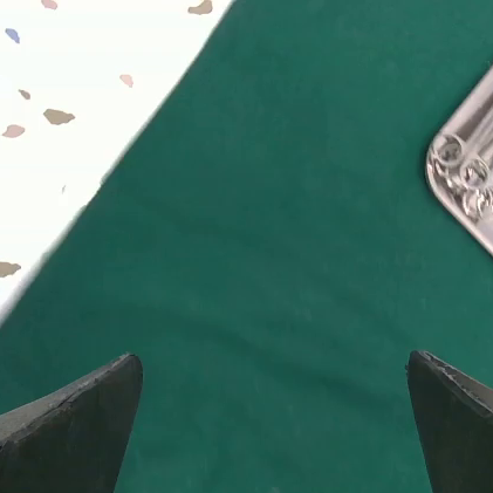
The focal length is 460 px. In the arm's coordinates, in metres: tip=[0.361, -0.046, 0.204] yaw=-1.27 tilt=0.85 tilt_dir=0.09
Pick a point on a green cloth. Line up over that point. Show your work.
Green cloth: at (267, 248)
Going straight down, the gripper lands at: (226, 313)
Gap right in the picture ≈ 0.029 m
Gap up in the picture ≈ 0.047 m
Picture right, in the arm's axes = (cos(yaw), sin(yaw)) = (cos(-1.27), sin(-1.27)) = (0.296, -0.955)
Picture up, in the arm's axes = (-sin(yaw), cos(yaw)) = (0.955, 0.296)
Move = gap right × picture right + gap up × picture up = 0.029 × (0.296, -0.955) + 0.047 × (0.955, 0.296) = (0.053, -0.014) m
Target = tip + move = (0.361, -0.046) + (0.053, -0.014) = (0.414, -0.060) m
Length of the move = √(0.053² + (-0.014)²) = 0.055 m
Lined up already (within 0.02 m)? 0.055 ≥ 0.02, so no
